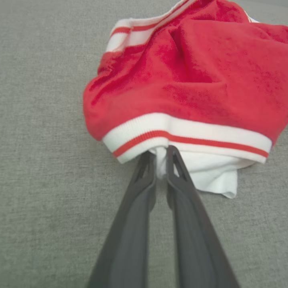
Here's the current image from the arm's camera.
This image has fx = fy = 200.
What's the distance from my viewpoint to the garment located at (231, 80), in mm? 136 mm
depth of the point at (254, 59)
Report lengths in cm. 13.9 cm
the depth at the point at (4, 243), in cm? 13.2 cm
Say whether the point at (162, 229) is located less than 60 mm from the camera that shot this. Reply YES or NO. NO
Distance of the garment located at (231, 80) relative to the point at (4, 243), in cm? 18.9 cm
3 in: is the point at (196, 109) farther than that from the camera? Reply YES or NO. YES
